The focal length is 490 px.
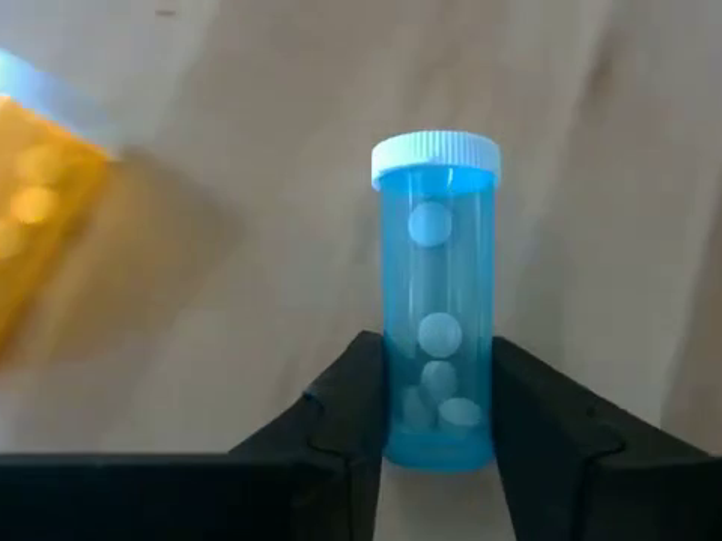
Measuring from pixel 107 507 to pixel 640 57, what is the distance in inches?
5.55

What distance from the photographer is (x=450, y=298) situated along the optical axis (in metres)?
0.088

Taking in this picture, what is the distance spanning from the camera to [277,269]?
10.6cm

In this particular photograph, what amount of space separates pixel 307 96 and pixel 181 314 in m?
0.055

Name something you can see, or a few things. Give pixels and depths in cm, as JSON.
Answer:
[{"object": "pale blue medicine bottle", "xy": [435, 286], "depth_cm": 8.8}]

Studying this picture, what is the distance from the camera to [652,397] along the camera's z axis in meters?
0.109

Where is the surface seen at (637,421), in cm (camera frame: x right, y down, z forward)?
(3.9, 2.1, 6.5)

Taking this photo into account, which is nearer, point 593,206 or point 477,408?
point 477,408

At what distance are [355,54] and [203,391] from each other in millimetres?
81

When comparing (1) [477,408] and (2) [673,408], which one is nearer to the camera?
(1) [477,408]

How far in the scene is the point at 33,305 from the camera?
0.101 metres

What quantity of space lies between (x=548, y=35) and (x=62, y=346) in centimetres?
13.0

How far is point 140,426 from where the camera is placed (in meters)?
0.100

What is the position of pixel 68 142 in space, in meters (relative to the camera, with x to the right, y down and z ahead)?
(-0.058, -0.026, 0.101)

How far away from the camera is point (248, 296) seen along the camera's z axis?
0.105 m

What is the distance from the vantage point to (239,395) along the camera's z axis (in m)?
0.102

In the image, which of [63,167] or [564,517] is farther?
[63,167]

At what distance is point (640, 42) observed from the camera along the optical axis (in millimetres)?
119
